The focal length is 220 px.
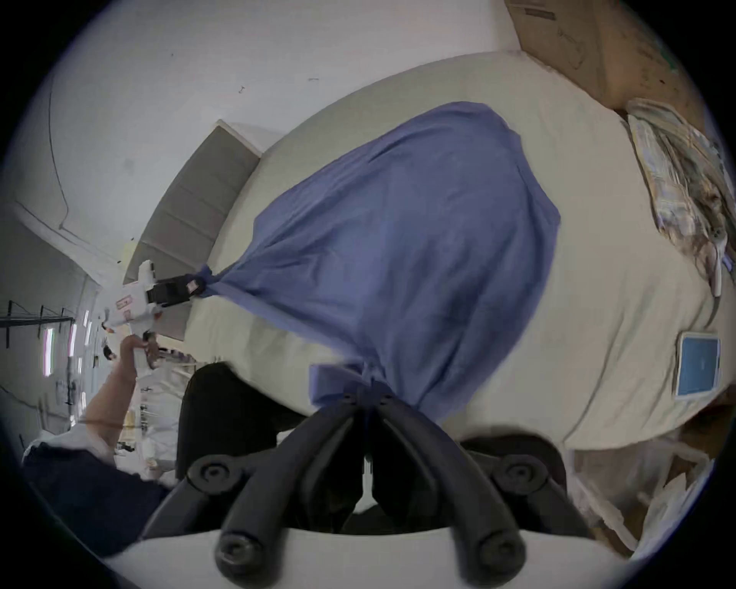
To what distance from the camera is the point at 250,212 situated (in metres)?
0.675

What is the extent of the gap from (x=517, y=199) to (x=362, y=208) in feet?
0.761

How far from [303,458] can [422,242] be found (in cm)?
24.8

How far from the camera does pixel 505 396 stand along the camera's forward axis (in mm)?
169

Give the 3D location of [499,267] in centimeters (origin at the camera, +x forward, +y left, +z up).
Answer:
(20.2, -13.9, 2.9)

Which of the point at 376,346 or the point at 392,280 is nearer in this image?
the point at 376,346

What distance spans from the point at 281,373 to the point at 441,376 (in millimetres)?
243

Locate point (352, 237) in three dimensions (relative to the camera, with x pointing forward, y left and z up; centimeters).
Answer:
(32.5, 2.4, 8.8)

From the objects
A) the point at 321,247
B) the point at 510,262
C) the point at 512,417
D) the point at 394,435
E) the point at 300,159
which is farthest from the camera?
the point at 300,159

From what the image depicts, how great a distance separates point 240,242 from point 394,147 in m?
0.539

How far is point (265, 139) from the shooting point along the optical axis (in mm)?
987

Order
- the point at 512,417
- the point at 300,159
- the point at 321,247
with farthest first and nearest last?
1. the point at 300,159
2. the point at 321,247
3. the point at 512,417

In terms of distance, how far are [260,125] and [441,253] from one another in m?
1.316

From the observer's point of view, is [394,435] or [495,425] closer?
[394,435]

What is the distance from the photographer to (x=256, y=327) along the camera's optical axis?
38.8 centimetres

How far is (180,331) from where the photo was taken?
0.673 metres

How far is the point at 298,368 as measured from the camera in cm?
29.8

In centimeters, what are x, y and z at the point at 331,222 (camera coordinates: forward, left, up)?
(35.2, 6.2, 12.2)

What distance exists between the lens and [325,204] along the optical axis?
38.3 centimetres

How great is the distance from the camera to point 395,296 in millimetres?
251

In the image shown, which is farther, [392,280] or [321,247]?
[321,247]

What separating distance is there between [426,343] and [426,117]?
42.8 cm

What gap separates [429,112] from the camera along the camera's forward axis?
0.334 metres
